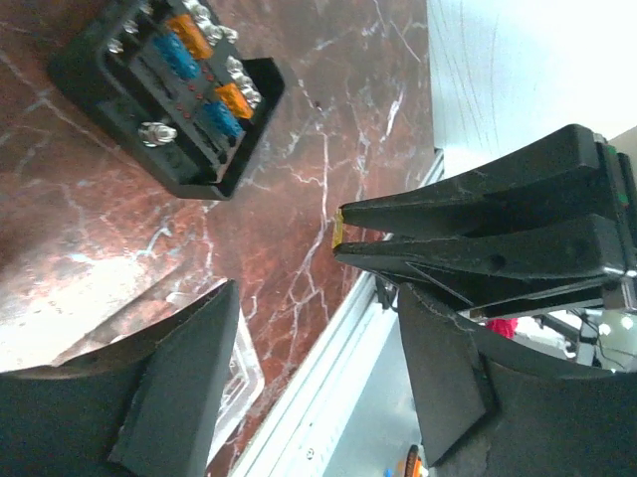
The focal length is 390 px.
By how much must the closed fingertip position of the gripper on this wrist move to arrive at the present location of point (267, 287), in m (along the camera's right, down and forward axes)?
(-0.031, 0.017, 0.131)

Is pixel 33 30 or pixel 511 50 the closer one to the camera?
pixel 33 30

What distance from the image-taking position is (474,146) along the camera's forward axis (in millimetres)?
733

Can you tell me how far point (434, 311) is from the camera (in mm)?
110

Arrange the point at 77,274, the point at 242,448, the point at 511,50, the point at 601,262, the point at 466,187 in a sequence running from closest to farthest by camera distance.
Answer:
the point at 601,262 → the point at 77,274 → the point at 466,187 → the point at 242,448 → the point at 511,50

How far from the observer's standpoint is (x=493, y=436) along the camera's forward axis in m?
0.069

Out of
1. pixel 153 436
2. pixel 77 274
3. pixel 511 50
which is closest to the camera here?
pixel 153 436

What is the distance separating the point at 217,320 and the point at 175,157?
0.323ft

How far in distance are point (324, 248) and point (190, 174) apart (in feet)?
0.591

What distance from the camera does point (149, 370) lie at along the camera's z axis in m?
0.073

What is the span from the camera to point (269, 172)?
0.272 metres

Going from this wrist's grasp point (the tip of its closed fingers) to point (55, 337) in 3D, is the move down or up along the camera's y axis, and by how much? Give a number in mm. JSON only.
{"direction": "down", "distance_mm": 21}

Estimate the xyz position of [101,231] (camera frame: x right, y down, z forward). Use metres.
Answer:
(-0.095, -0.004, 0.168)

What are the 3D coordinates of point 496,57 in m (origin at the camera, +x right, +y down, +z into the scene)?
(0.286, -0.296, 0.625)

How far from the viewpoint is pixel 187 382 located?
94 millimetres

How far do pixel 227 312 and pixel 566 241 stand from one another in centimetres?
13.0

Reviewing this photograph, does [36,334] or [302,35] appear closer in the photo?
[36,334]

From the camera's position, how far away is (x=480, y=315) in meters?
0.208

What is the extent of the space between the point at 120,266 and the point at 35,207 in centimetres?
4.4

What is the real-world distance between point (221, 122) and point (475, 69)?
596 mm

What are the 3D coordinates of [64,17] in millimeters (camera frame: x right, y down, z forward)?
(-98, -86, 148)

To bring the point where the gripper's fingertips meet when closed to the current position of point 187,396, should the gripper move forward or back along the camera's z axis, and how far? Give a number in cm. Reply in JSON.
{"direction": "back", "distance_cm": 5.6}

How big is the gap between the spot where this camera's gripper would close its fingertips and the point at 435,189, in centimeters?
8.9

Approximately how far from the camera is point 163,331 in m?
0.095

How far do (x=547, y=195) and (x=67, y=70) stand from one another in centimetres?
20.3

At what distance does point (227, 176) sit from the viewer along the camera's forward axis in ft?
0.659

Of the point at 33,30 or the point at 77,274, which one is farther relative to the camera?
the point at 77,274
